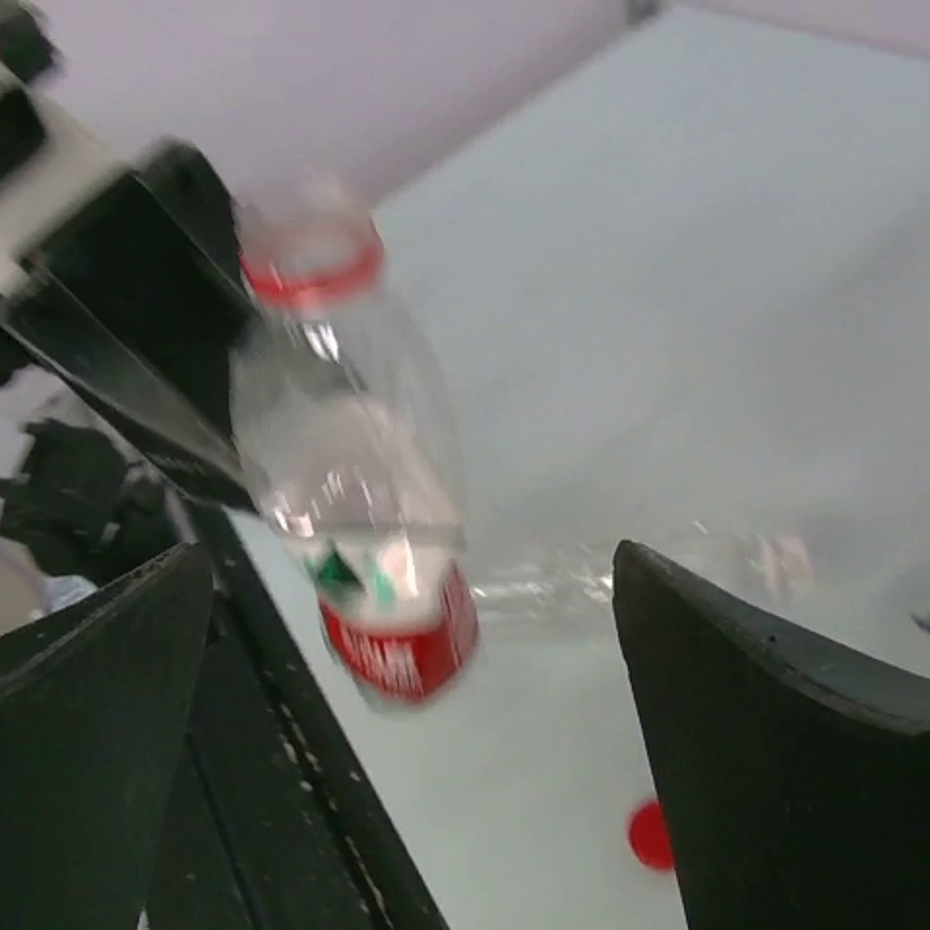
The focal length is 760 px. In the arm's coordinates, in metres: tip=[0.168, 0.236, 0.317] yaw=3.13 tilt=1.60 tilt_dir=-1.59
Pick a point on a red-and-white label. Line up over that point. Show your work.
Red-and-white label: pixel (409, 667)
Where the gripper would land: (631, 885)
Error right in the image ≈ -0.027 m
Error up in the image ≈ 0.014 m
Image right, in the arm's axes = (cos(yaw), sin(yaw)) = (cos(3.13), sin(3.13)) = (-1.000, 0.012)
Image up, in the arm's axes = (-sin(yaw), cos(yaw)) = (-0.012, -1.000)
Move = error right × image right + error up × image up = -0.027 × (-1.000, 0.012) + 0.014 × (-0.012, -1.000) = (0.027, -0.014) m
Target = tip + move = (0.168, 0.236) + (0.027, -0.014) = (0.195, 0.222) m
Distance to move = √(0.027² + (-0.014)²) = 0.030 m
Lined up already (within 0.02 m)? 0.030 ≥ 0.02, so no
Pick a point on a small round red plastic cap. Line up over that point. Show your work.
Small round red plastic cap: pixel (650, 837)
Where the gripper would land: (631, 885)
Error right in the image ≈ 0.014 m
Error up in the image ≈ 0.019 m
Image right, in the arm's axes = (cos(yaw), sin(yaw)) = (cos(3.13), sin(3.13)) = (-1.000, 0.012)
Image up, in the arm's axes = (-sin(yaw), cos(yaw)) = (-0.012, -1.000)
Move = error right × image right + error up × image up = 0.014 × (-1.000, 0.012) + 0.019 × (-0.012, -1.000) = (-0.014, -0.019) m
Target = tip + move = (0.168, 0.236) + (-0.014, -0.019) = (0.154, 0.217) m
Distance to move = √((-0.014)² + (-0.019)²) = 0.024 m
Lined up already (within 0.02 m)? 0.024 ≥ 0.02, so no
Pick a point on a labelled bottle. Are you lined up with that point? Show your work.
Labelled bottle: pixel (340, 402)
Where the gripper would land: (631, 885)
Error right in the image ≈ -0.022 m
Error up in the image ≈ 0.057 m
Image right, in the arm's axes = (cos(yaw), sin(yaw)) = (cos(3.13), sin(3.13)) = (-1.000, 0.012)
Image up, in the arm's axes = (-sin(yaw), cos(yaw)) = (-0.012, -1.000)
Move = error right × image right + error up × image up = -0.022 × (-1.000, 0.012) + 0.057 × (-0.012, -1.000) = (0.021, -0.057) m
Target = tip + move = (0.168, 0.236) + (0.021, -0.057) = (0.189, 0.179) m
Distance to move = √(0.021² + (-0.057)²) = 0.061 m
Lined up (within 0.02 m)? 0.061 ≥ 0.02, so no
